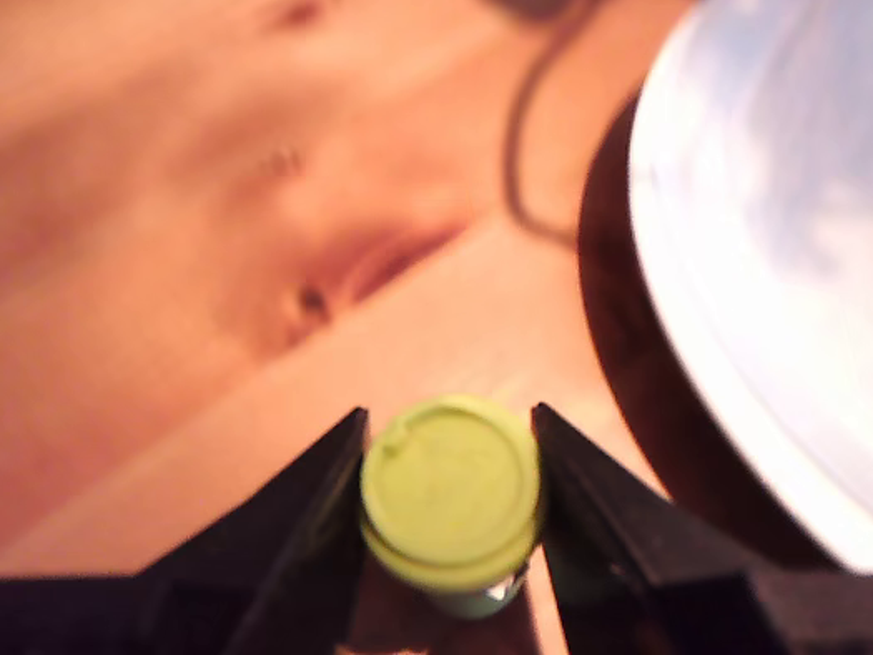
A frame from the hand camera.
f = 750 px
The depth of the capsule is 0.110 meters.
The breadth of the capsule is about 0.025 meters.
